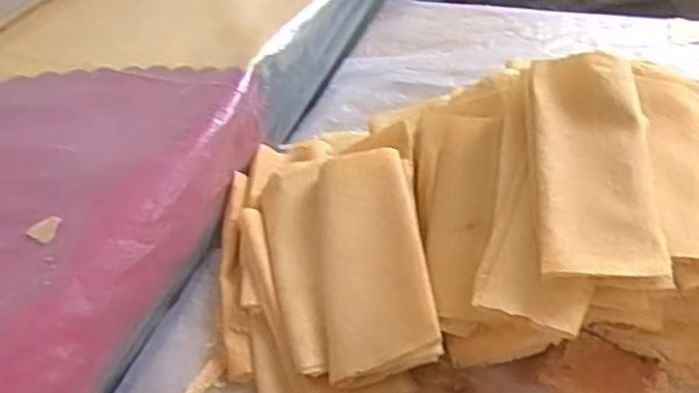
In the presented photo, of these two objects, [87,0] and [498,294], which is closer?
[498,294]

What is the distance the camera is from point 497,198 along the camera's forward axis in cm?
70.0

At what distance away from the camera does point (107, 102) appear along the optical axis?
35.56 inches

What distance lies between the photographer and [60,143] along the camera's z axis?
86.9 centimetres

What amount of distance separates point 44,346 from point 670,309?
563 mm

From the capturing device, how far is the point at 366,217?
75.7 centimetres

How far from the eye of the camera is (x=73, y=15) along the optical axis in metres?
1.176

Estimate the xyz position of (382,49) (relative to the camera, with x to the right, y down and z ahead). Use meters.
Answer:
(0.057, -0.237, 1.134)

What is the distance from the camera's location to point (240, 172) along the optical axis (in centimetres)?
87.1

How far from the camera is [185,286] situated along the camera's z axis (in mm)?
819

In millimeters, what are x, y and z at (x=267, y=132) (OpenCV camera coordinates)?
(-101, -82, 924)

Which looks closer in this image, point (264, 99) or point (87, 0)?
point (264, 99)

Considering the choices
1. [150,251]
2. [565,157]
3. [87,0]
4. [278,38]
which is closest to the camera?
[565,157]

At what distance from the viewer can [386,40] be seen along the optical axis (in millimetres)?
1148

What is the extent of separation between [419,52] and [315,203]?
0.420 metres

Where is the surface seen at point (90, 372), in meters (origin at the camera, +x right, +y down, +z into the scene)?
(-0.233, 0.160, 0.694)

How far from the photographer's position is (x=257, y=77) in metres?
0.901

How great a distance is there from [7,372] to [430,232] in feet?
1.295

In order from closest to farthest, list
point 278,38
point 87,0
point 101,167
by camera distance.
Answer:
point 101,167, point 278,38, point 87,0

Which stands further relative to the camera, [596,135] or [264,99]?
[264,99]

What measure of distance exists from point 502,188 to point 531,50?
0.434 metres

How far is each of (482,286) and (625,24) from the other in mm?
644

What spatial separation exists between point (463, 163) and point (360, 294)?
18.1 centimetres
